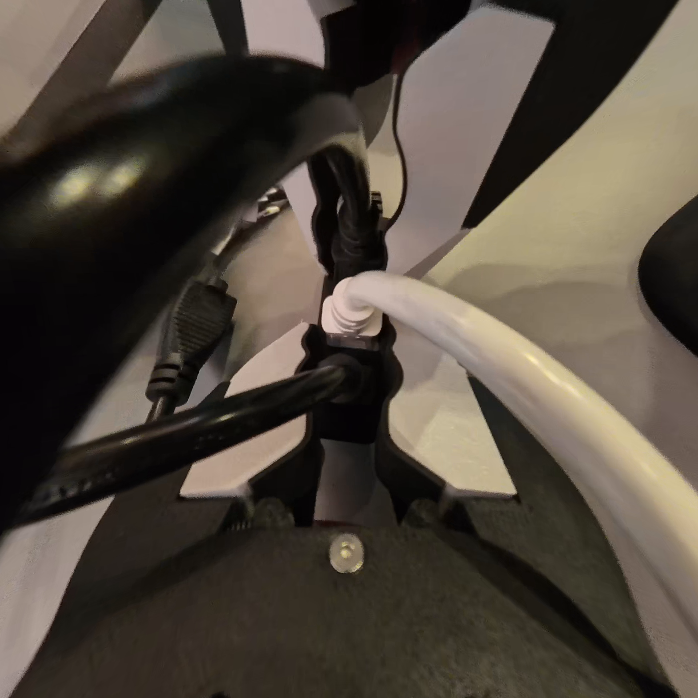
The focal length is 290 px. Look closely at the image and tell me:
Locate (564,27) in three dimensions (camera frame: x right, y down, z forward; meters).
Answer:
(0.035, -0.053, 0.048)

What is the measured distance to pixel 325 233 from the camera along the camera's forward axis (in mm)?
119

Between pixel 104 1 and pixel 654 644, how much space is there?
0.553m

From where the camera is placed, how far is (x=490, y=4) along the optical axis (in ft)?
0.164

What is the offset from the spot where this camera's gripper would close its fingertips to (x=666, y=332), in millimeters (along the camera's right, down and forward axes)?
(176, 2, 20)

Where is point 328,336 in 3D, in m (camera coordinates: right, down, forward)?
(-0.008, -0.005, 0.113)

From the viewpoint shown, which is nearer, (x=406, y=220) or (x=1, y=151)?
(x=1, y=151)

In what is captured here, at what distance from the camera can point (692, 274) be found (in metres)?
0.154

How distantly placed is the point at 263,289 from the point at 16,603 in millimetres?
196

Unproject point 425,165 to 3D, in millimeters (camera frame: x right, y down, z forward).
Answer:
(20, -47, 74)

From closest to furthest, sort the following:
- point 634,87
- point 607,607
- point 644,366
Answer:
point 607,607 < point 644,366 < point 634,87

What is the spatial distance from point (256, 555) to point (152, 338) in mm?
164

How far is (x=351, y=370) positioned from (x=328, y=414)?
0.109ft

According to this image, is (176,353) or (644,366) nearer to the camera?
(176,353)

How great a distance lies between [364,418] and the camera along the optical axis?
4.46 inches

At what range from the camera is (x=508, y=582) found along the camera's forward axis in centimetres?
4.5

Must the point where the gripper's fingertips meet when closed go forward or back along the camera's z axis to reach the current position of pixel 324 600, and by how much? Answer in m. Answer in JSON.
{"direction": "back", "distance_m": 0.099}

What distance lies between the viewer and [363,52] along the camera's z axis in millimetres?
78

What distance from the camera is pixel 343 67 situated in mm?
73

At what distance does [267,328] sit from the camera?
172mm

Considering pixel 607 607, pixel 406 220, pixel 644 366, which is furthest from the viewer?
pixel 644 366

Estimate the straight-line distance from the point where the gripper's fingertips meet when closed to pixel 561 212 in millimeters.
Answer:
157

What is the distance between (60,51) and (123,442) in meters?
0.370

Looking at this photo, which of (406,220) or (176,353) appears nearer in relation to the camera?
(406,220)

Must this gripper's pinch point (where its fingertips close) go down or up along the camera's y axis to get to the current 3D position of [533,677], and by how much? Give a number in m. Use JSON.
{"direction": "down", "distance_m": 0.053}

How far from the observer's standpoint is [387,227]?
0.097m

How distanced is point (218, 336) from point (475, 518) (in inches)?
5.33
